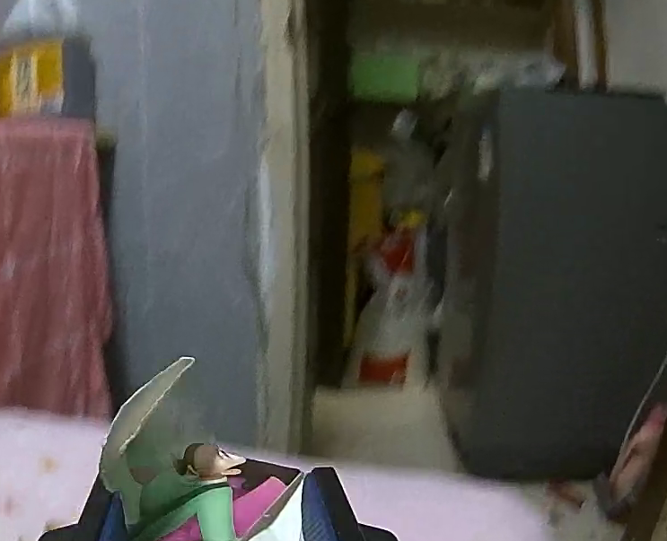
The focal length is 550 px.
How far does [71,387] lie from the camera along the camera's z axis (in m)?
0.596

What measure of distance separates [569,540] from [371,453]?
0.537 meters

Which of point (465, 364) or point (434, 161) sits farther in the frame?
point (434, 161)

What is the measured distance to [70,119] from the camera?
643 mm

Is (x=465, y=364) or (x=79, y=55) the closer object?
(x=79, y=55)

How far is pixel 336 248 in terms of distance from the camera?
5.195 ft

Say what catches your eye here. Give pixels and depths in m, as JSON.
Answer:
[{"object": "grey cabinet", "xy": [574, 281], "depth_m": 1.045}, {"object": "large yellow-labelled jug", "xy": [36, 52], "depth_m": 0.607}]

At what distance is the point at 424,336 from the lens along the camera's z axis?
65.82 inches

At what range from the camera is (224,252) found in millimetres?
732

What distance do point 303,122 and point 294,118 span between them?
0.023 metres

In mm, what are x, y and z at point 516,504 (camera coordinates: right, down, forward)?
(125, 144, 321)

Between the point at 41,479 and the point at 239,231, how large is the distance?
471 millimetres

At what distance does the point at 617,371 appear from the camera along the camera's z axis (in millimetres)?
1072

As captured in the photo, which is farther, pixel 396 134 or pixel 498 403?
pixel 396 134

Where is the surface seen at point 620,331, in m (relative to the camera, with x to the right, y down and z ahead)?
(0.618, 0.106, 1.056)

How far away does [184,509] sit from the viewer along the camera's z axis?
0.416 ft

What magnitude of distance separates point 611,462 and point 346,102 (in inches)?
45.95

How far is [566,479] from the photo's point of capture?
3.760 ft
